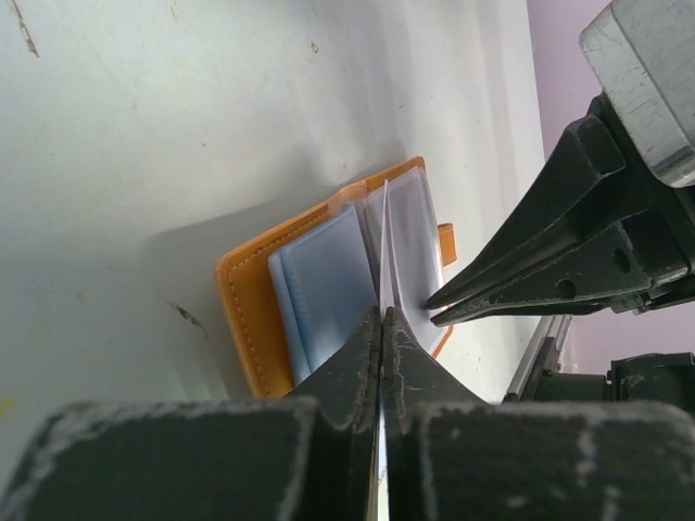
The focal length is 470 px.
Can you tell how far the point at (198, 272) is from the camera? [inches] Just the number.
Answer:
5.1
Camera-to-point at (269, 391) range? [inches] Just the number.
Answer:
5.1
Distance of the point at (602, 220) from the lens? [inches] Just the number.
Answer:
6.3
